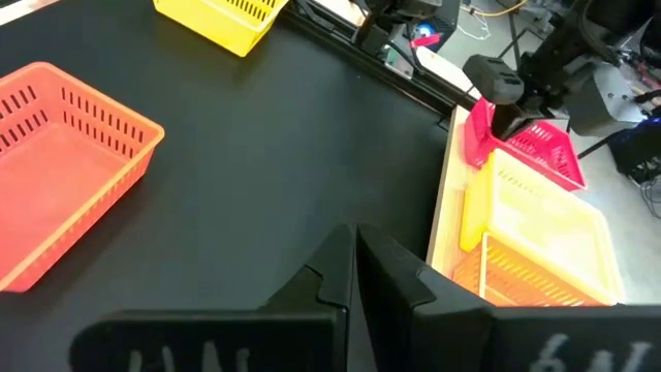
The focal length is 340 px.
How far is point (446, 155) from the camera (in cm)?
44.3
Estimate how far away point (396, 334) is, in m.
0.069
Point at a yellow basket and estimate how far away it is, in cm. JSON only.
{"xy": [230, 21], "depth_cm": 40.2}
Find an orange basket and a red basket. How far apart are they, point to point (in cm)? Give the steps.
Orange basket: at (79, 143), depth ≈ 29.4 cm
Red basket: at (540, 146), depth ≈ 49.0 cm
Offset in the image plane ≈ 52.8 cm
Depth offset = 49.0 − 29.4 = 19.6 cm
Straight-line distance = √(offset in the image plane² + depth offset²) = √(52.8² + 19.6²) = 56.3 cm
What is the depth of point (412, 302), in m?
0.062
